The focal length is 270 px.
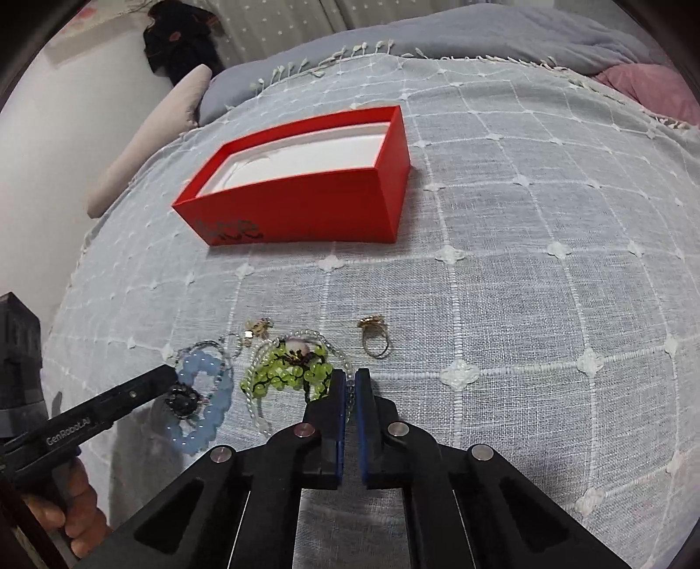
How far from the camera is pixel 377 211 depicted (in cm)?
14.7

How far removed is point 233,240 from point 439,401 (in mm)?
196

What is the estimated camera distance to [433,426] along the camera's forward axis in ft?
0.355

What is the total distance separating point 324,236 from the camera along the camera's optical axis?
17.6 cm

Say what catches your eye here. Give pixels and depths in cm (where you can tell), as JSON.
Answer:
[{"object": "beige pillow", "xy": [149, 136], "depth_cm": 54.6}, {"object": "small gold earring", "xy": [259, 326], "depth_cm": 16.6}, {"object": "gold ring", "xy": [374, 335]}, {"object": "dark charm", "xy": [184, 401], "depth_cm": 14.7}, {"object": "green bead bracelet", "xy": [291, 370]}]

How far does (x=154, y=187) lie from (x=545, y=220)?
685 mm

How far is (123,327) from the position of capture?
0.228 metres

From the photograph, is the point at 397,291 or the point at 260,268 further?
the point at 260,268

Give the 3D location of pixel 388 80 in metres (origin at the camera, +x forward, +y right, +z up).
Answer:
(0.349, 0.065, 0.405)

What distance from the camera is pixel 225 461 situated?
0.197 feet

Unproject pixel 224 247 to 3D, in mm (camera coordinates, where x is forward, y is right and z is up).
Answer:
(218, -114, 55)

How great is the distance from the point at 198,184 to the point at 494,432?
0.285m

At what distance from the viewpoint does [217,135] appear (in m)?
0.457

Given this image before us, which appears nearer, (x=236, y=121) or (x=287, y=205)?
(x=287, y=205)

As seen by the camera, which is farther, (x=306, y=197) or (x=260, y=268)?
(x=260, y=268)

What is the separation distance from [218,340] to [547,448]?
8.06 inches

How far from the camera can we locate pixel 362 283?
0.156m

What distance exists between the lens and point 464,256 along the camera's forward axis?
14.4 cm
